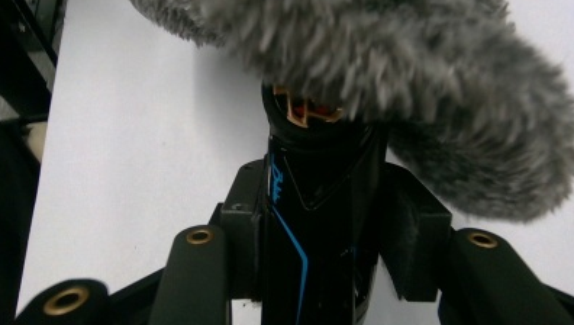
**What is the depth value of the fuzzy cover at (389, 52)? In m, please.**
0.060m

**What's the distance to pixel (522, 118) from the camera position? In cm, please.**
6.2cm

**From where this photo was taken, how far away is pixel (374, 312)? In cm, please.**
14.7cm

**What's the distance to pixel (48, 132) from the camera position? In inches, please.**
7.2in

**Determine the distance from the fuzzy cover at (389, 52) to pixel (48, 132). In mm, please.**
200mm

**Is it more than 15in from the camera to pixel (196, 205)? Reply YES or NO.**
NO

